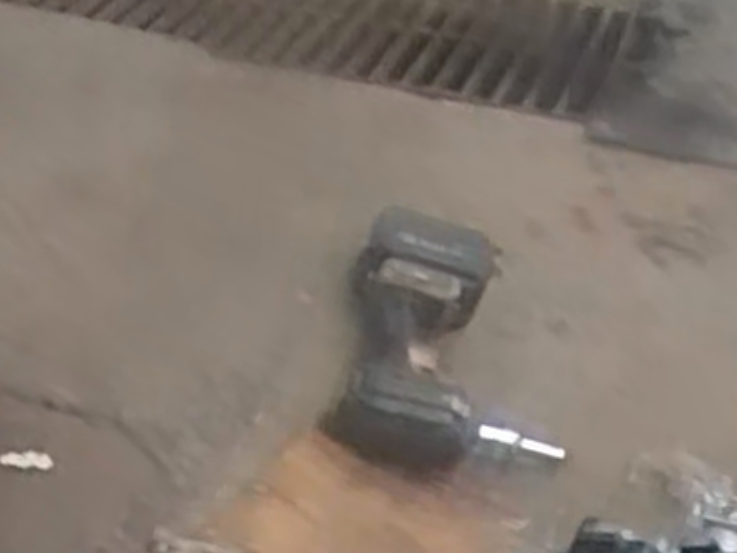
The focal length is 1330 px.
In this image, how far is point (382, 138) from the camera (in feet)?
5.519

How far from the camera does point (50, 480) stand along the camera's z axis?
112.9 cm

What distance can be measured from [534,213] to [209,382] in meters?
0.464

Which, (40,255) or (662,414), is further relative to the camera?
(40,255)

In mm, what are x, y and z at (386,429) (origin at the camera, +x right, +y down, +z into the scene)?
(16, 131, 1154)

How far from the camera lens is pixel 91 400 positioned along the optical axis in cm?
121.6

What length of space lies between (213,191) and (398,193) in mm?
208

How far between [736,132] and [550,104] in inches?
9.79

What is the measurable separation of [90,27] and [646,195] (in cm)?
85.8

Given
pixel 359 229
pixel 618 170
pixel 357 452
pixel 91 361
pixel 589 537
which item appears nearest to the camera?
pixel 589 537

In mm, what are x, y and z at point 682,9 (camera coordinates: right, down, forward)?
(474, -403, 1968)

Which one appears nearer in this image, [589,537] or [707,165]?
[589,537]

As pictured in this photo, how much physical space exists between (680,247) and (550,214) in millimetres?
150

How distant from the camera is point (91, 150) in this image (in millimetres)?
1621

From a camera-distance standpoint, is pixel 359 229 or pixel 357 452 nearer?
pixel 357 452

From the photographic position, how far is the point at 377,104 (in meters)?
1.798

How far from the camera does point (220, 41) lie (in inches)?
82.72

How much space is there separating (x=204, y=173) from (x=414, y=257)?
1.095 feet

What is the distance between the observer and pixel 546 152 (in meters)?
1.647

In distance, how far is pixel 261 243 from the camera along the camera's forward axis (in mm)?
1406

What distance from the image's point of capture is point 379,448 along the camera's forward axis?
3.767 ft

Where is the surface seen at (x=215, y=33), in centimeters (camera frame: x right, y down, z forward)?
(-24.2, -38.5, 210.5)

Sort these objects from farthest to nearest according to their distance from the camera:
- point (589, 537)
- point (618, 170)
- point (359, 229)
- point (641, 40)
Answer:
point (641, 40) > point (618, 170) > point (359, 229) > point (589, 537)
